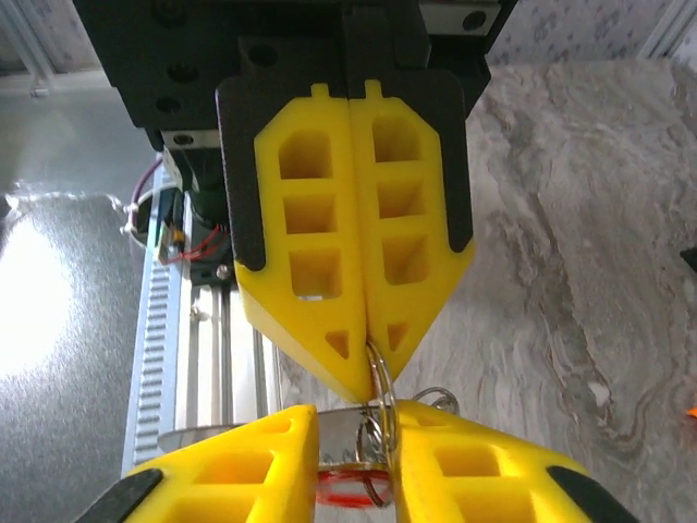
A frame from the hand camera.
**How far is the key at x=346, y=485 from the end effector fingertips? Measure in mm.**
17 millimeters.

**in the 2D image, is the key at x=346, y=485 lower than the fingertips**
Yes.

